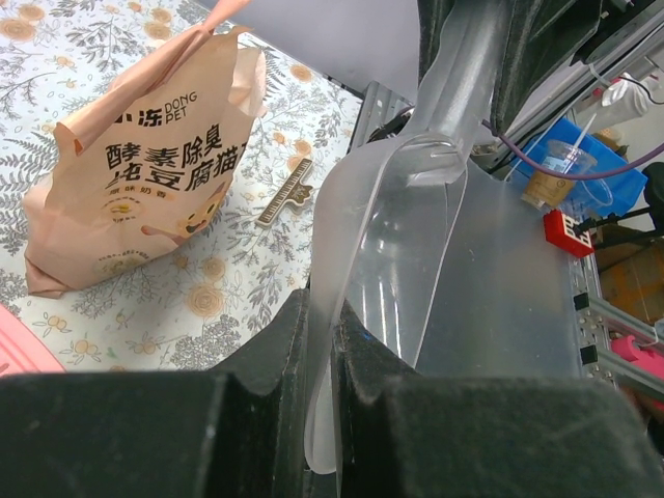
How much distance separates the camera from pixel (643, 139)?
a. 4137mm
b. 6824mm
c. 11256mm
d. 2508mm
d

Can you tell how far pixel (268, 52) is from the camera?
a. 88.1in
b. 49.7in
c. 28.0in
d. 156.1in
c

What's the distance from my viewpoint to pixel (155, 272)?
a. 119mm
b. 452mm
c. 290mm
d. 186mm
b

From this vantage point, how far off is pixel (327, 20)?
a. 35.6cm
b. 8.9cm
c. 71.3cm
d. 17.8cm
c

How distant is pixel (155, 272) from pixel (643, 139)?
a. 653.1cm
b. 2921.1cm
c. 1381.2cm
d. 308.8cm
d

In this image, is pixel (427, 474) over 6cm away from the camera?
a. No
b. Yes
a

